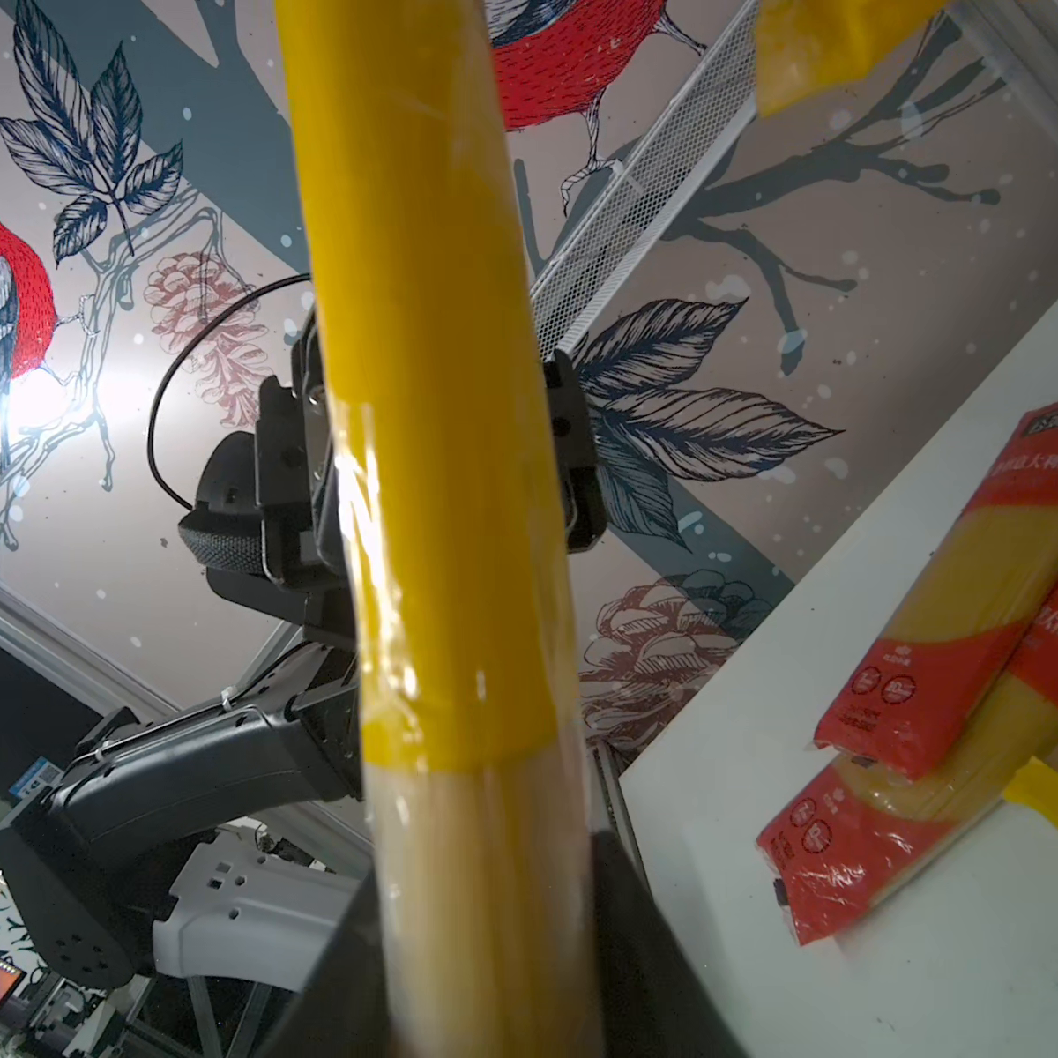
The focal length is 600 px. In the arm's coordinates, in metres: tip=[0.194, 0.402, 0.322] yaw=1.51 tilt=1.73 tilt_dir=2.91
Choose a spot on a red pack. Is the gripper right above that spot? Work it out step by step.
Red pack: pixel (910, 696)
Spot straight below the gripper: below the picture
Gap right in the picture ≈ 0.090 m
Gap up in the picture ≈ 0.243 m
Picture right, in the arm's axes = (cos(yaw), sin(yaw)) = (cos(1.51), sin(1.51)) = (0.061, 0.998)
Picture up, in the arm's axes = (-sin(yaw), cos(yaw)) = (-0.998, 0.061)
Move = gap right × picture right + gap up × picture up = 0.090 × (0.061, 0.998) + 0.243 × (-0.998, 0.061) = (-0.237, 0.105) m
Target = tip + move = (0.194, 0.402) + (-0.237, 0.105) = (-0.043, 0.507) m
Distance to move = √((-0.237)² + 0.105²) = 0.259 m
Lined up (within 0.02 m)? 0.259 ≥ 0.02, so no
